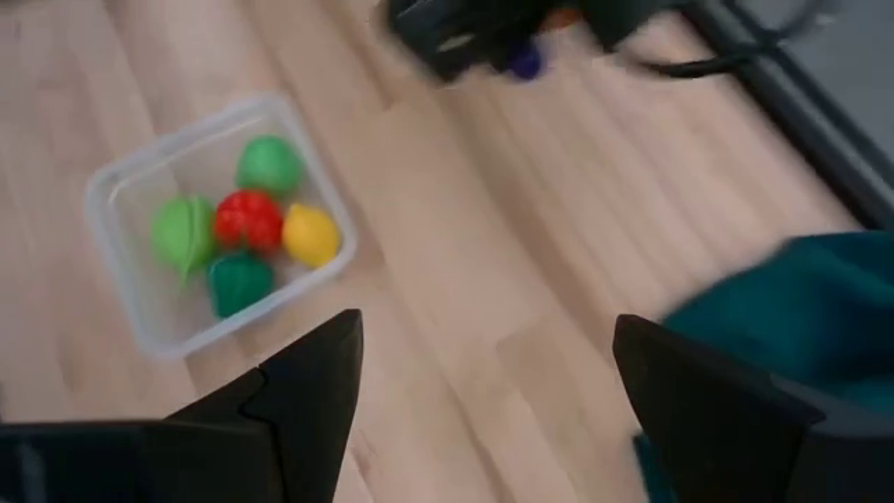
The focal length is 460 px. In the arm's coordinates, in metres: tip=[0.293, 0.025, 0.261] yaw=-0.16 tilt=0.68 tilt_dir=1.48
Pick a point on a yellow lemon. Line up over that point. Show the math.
Yellow lemon: pixel (312, 239)
Going straight down, the gripper lands at: (476, 383)
Offset right in the picture ≈ -0.129 m
Offset up in the picture ≈ 0.108 m
Picture right, in the arm's axes = (cos(yaw), sin(yaw)) = (cos(-0.16), sin(-0.16)) = (0.987, -0.159)
Picture up, in the arm's axes = (-sin(yaw), cos(yaw)) = (0.159, 0.987)
Move = offset right × picture right + offset up × picture up = -0.129 × (0.987, -0.159) + 0.108 × (0.159, 0.987) = (-0.110, 0.127) m
Goal = tip + move = (0.293, 0.025) + (-0.110, 0.127) = (0.183, 0.152) m
Length of the move = √((-0.110)² + 0.127²) = 0.168 m
Lined up before moving (within 0.02 m)? 0.168 ≥ 0.02, so no
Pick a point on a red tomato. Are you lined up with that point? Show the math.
Red tomato: pixel (246, 217)
Going straight down, the gripper lands at: (476, 383)
Offset right in the picture ≈ -0.176 m
Offset up in the picture ≈ 0.120 m
Picture right, in the arm's axes = (cos(yaw), sin(yaw)) = (cos(-0.16), sin(-0.16)) = (0.987, -0.159)
Picture up, in the arm's axes = (-sin(yaw), cos(yaw)) = (0.159, 0.987)
Move = offset right × picture right + offset up × picture up = -0.176 × (0.987, -0.159) + 0.120 × (0.159, 0.987) = (-0.155, 0.146) m
Goal = tip + move = (0.293, 0.025) + (-0.155, 0.146) = (0.138, 0.171) m
Length of the move = √((-0.155)² + 0.146²) = 0.213 m
Lined up (within 0.02 m)? 0.213 ≥ 0.02, so no
